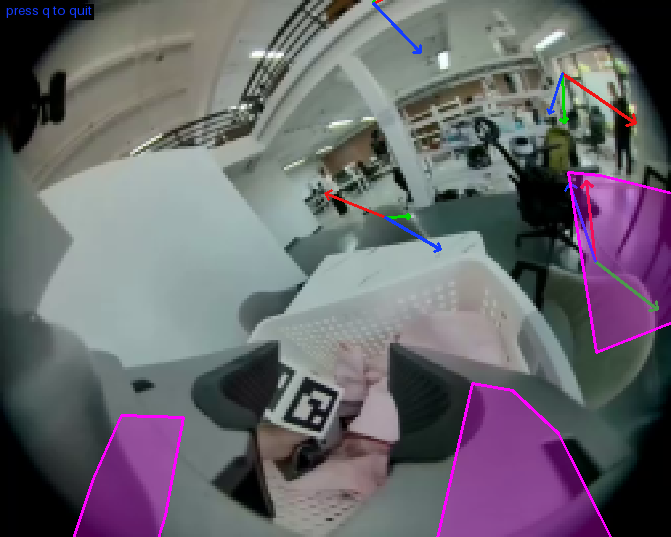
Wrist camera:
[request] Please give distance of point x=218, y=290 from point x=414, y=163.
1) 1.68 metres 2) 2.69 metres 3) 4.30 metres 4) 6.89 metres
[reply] 2) 2.69 metres
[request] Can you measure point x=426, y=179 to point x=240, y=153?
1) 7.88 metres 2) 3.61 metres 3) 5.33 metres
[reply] 2) 3.61 metres
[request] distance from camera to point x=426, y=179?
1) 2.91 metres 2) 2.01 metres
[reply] 2) 2.01 metres
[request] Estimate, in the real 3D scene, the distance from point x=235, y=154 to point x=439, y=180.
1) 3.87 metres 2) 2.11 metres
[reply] 1) 3.87 metres
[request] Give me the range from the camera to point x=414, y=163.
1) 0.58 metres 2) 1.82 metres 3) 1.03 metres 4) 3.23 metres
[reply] 2) 1.82 metres
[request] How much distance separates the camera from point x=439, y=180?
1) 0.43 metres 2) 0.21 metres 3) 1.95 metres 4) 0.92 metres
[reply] 3) 1.95 metres
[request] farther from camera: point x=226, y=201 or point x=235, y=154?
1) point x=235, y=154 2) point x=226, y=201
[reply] 1) point x=235, y=154
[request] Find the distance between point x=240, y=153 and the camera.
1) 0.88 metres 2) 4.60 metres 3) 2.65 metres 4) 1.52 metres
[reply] 3) 2.65 metres
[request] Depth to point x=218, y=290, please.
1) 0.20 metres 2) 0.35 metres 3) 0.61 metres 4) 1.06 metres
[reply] 4) 1.06 metres
